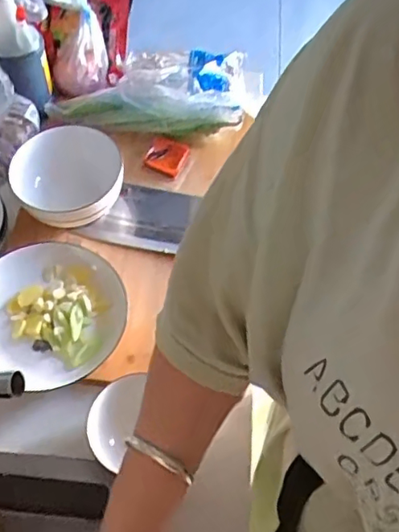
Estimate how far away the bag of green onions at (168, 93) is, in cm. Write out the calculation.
Endpoints: (50, 102), (263, 101)
Actual size ~ 34.8 cm
Size in the image = sqrt((263 - 50)**2 + (102 - 101)**2) = 213 px
Focal length ~ 560 px
Distance = focal length * actual size / size in the image = 560 * 34.8 / 213 = 91.5 cm
